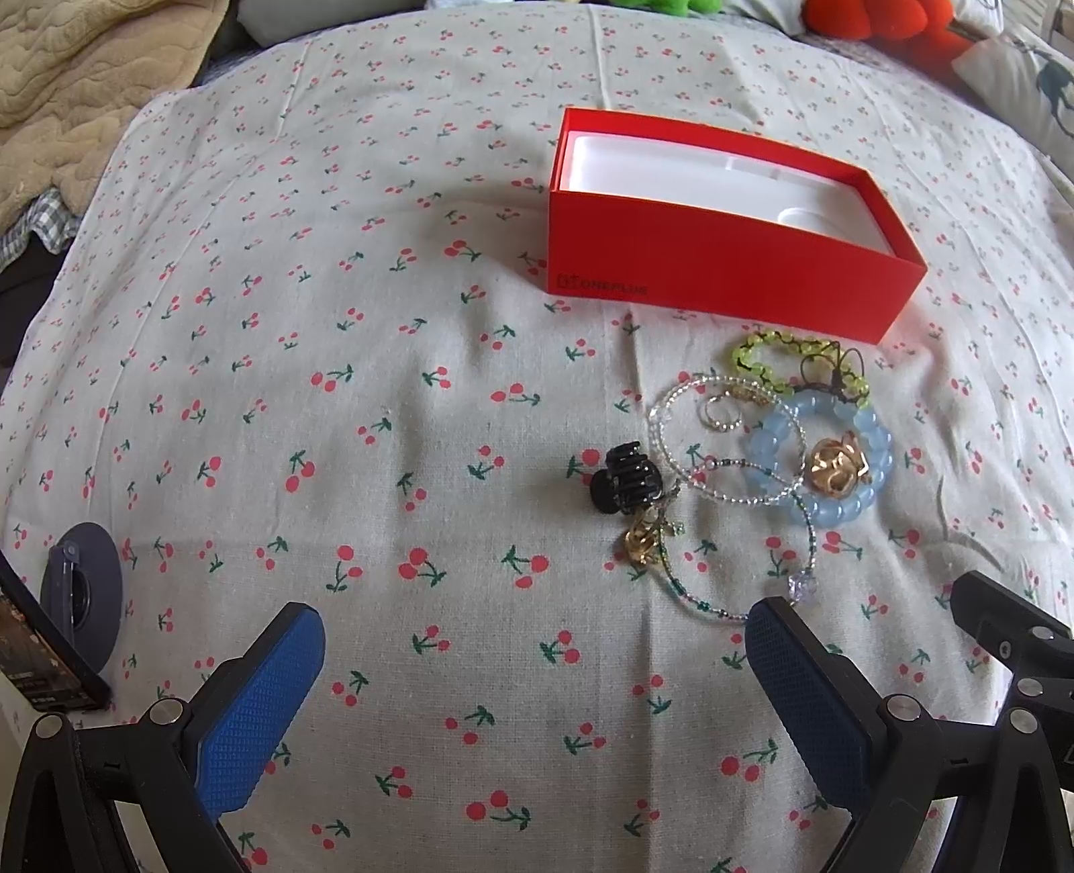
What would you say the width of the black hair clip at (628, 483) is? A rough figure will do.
1 inch
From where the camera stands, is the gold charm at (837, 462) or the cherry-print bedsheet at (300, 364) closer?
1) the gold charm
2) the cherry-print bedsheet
1)
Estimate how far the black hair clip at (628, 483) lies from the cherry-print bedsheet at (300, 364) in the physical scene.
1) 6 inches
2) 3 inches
1)
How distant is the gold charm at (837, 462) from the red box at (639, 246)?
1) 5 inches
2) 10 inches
1)
